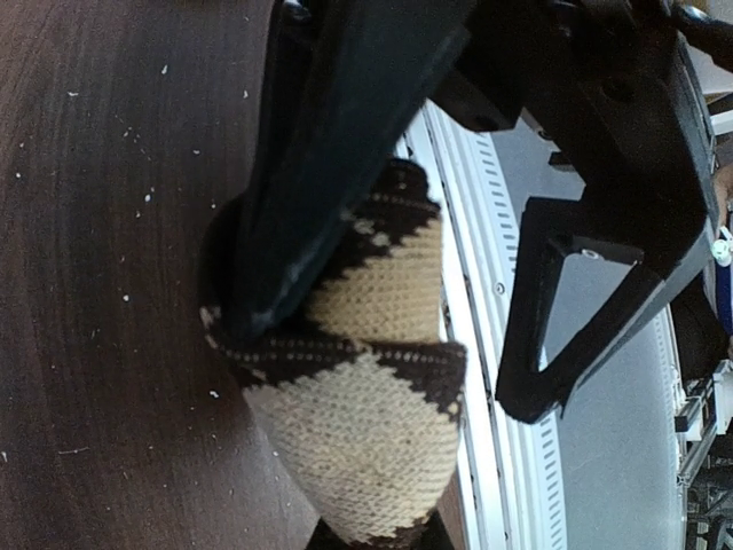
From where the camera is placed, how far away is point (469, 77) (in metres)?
0.09

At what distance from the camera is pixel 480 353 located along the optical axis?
299mm

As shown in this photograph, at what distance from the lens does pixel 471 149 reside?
0.35 m

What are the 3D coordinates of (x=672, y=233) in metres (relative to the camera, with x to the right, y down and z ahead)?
(0.083, -0.015, 0.086)

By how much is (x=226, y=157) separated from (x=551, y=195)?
1.158 ft

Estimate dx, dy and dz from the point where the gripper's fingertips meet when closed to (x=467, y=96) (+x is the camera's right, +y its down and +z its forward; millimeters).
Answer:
(24, -105, 2)

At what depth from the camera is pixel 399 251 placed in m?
0.06

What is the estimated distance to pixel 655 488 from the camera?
43.0 cm

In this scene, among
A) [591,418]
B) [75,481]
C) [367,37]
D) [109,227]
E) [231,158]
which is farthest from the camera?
[591,418]

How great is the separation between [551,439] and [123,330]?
1.167ft

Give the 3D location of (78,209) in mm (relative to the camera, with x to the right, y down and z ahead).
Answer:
(-173, -45, 175)

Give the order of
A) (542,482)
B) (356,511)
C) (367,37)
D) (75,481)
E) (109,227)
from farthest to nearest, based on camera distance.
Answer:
1. (542,482)
2. (109,227)
3. (75,481)
4. (356,511)
5. (367,37)

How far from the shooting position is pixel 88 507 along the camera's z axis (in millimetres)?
143

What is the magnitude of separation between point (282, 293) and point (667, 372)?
69.2 cm

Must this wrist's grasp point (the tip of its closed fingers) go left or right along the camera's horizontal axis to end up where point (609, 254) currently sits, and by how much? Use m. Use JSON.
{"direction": "right", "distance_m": 0.072}

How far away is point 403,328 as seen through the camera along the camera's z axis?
2.40 inches

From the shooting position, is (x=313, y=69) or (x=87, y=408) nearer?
(x=313, y=69)

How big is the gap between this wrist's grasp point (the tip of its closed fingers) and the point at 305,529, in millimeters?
149

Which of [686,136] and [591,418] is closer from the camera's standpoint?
[686,136]

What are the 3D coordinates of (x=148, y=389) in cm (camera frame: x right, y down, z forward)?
(-12.3, 5.5, 17.8)

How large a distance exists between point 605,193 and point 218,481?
0.23 meters

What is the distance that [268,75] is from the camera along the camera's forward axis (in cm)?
6.6

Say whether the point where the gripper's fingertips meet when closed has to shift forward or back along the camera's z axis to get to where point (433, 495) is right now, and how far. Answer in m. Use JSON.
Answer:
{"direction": "back", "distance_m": 0.032}

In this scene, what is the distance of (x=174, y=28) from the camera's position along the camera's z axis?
227 millimetres

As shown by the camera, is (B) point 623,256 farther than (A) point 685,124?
Yes

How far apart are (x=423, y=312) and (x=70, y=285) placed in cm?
20.4

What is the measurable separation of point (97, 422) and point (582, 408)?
0.42 meters
